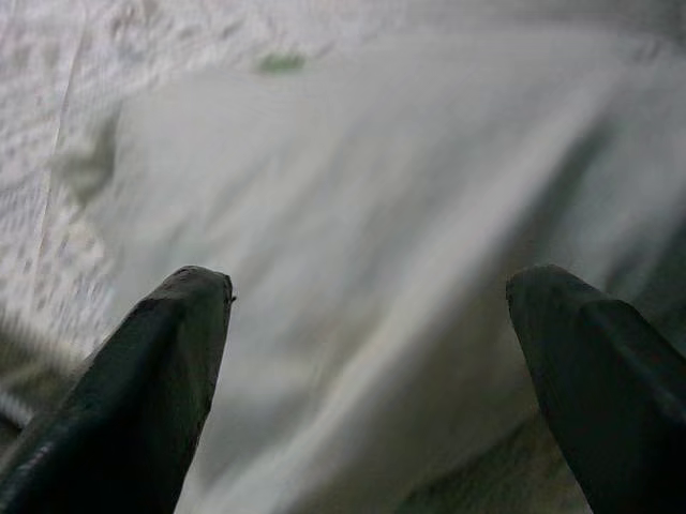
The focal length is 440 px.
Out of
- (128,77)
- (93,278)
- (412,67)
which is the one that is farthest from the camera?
(128,77)

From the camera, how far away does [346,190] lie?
210 mm

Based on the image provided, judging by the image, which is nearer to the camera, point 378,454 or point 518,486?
point 378,454

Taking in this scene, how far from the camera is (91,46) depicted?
1.926 ft

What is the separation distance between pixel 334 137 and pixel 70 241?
258 millimetres

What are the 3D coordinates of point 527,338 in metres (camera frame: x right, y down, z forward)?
(0.041, 0.020, 0.098)

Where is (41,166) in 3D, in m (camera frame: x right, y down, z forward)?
(-0.286, -0.080, 0.416)

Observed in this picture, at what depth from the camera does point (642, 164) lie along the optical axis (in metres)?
0.25

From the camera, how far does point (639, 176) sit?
0.810ft

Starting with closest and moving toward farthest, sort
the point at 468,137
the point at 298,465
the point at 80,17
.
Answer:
the point at 298,465 < the point at 468,137 < the point at 80,17

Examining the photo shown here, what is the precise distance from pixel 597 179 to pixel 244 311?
195mm

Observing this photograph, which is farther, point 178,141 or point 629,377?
point 178,141

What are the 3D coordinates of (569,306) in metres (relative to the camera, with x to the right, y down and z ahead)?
(0.041, 0.010, 0.080)

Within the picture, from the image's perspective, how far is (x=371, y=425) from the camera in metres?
0.16

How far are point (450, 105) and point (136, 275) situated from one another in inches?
7.56

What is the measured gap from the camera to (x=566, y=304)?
0.08 meters

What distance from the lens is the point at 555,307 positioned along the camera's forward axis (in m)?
0.09

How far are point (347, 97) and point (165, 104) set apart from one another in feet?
0.41

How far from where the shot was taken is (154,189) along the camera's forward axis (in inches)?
9.61

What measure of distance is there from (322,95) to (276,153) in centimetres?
5.7

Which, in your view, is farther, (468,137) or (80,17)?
(80,17)

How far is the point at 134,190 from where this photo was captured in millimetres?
259

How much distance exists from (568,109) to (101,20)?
651mm
